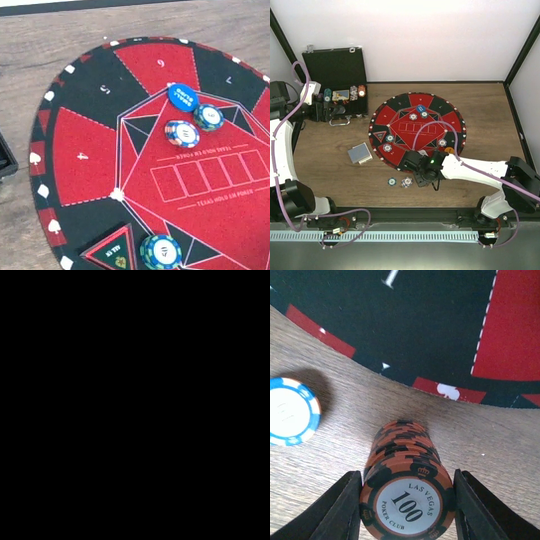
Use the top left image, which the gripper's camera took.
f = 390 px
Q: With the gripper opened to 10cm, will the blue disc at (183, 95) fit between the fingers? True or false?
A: true
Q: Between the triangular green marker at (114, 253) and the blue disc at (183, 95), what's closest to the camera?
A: the triangular green marker
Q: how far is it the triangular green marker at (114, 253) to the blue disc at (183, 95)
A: ~26.6cm
